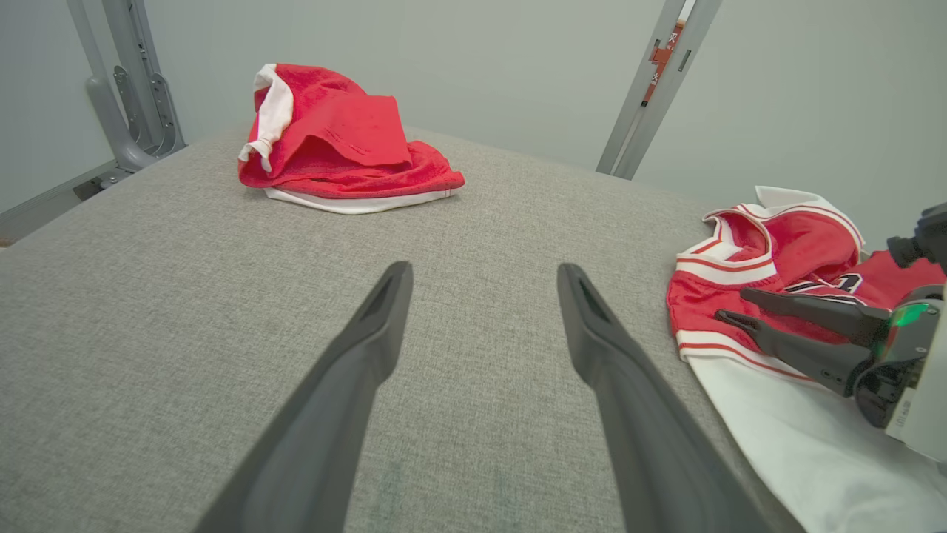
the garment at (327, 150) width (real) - 0.163 m.
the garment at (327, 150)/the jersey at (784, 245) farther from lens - The jersey.
